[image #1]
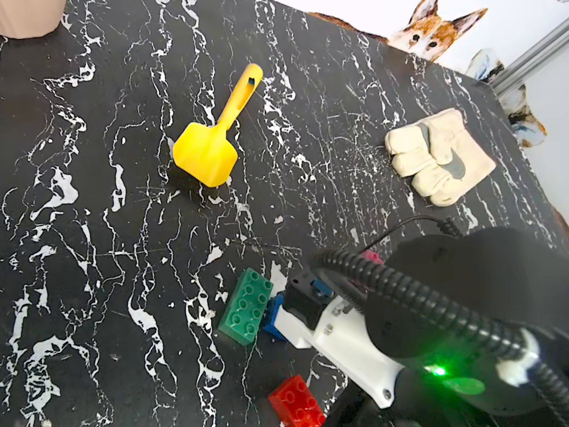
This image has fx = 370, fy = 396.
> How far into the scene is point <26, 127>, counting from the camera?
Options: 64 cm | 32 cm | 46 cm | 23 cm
32 cm
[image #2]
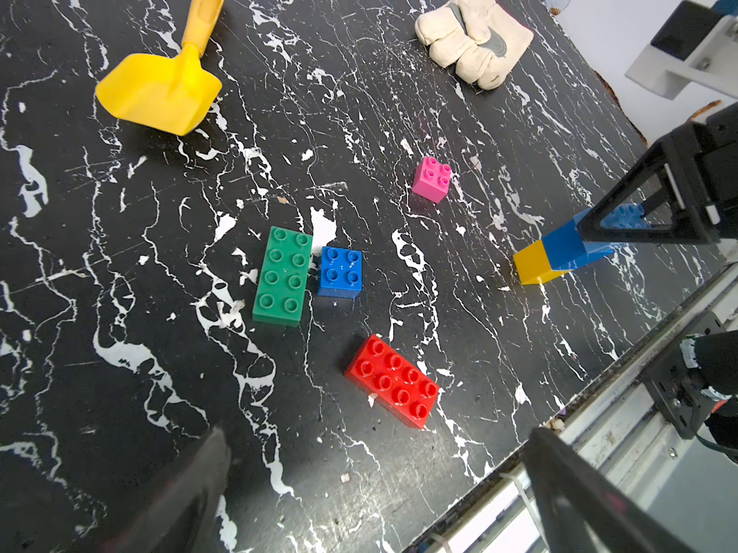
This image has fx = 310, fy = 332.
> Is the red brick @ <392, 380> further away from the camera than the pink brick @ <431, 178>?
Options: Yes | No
No
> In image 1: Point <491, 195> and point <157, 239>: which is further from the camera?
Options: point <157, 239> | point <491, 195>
point <491, 195>
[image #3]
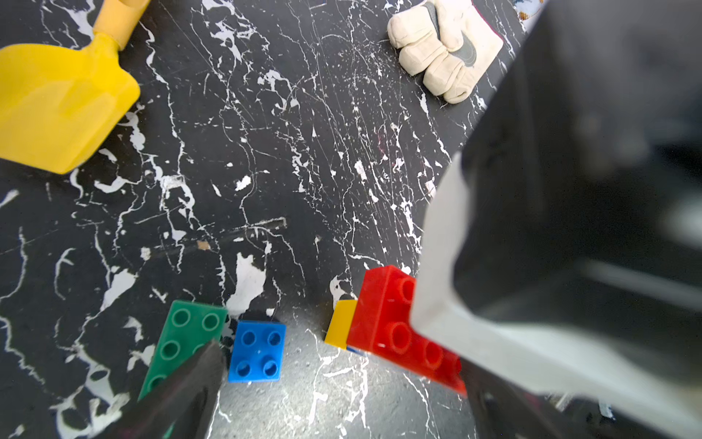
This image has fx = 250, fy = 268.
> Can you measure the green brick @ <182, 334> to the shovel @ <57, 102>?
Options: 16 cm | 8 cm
16 cm
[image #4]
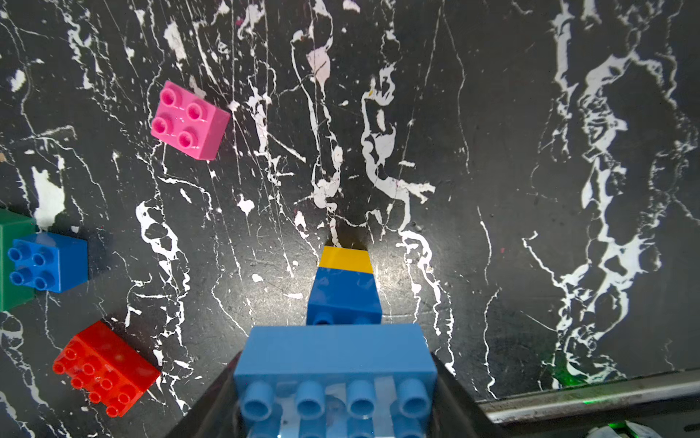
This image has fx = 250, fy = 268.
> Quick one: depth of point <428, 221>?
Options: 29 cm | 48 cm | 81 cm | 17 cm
17 cm
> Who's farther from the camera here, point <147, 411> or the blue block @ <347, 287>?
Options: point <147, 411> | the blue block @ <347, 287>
point <147, 411>
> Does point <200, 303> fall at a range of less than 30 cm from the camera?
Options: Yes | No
Yes
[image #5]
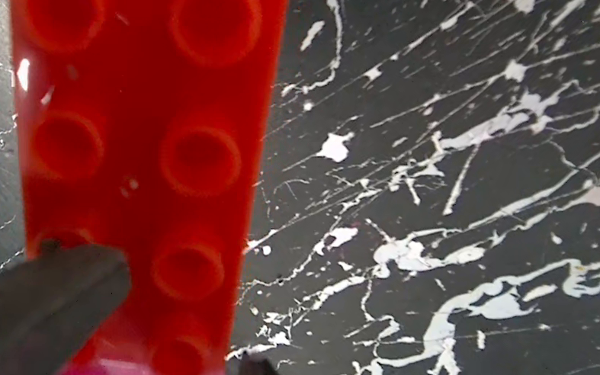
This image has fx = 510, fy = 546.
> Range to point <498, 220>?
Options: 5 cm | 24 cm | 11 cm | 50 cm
24 cm
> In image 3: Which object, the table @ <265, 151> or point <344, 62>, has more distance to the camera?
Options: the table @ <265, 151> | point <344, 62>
point <344, 62>
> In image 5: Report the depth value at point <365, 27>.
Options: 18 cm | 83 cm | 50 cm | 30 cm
18 cm
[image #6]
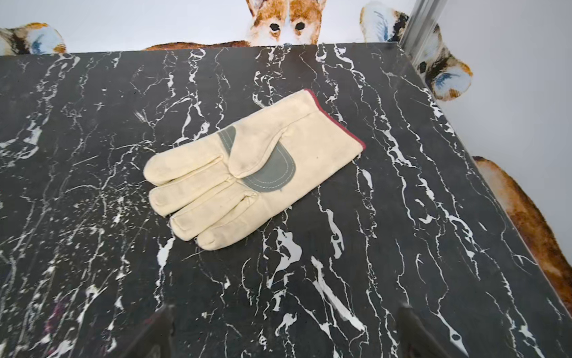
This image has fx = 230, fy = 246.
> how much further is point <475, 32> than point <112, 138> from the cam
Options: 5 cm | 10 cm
5 cm
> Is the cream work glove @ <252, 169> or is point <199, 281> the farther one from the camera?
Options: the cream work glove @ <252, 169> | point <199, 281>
the cream work glove @ <252, 169>
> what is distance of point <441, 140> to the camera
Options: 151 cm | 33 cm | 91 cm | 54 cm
33 cm
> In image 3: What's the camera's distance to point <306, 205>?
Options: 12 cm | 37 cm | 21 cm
21 cm
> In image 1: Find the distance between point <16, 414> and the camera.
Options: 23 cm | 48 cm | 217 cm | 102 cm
23 cm
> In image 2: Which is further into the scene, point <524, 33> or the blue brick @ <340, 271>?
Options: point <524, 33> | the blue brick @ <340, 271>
point <524, 33>
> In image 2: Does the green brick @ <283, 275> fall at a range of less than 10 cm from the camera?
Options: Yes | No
No
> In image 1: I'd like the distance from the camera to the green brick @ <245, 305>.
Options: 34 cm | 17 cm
34 cm
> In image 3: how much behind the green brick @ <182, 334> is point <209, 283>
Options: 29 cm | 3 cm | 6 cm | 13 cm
3 cm
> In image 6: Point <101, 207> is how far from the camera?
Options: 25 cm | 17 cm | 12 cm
25 cm
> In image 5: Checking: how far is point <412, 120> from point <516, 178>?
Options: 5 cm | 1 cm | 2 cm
5 cm
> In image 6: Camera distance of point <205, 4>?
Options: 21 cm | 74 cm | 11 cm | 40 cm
40 cm
